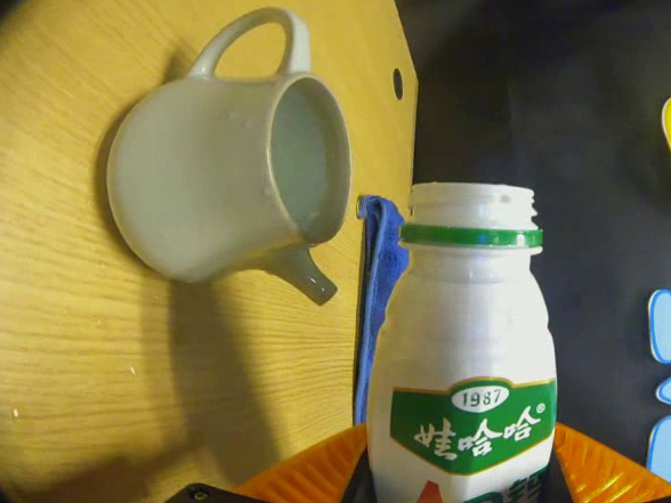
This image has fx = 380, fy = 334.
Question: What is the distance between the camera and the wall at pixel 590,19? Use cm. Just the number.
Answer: 42.5

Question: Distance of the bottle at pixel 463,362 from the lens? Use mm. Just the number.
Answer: 72

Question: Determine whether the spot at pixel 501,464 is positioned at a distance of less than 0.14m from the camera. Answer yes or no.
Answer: Yes.

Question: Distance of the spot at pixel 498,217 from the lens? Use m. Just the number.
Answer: 0.076

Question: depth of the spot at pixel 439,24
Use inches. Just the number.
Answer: 20.9

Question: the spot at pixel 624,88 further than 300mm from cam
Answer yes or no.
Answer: Yes.

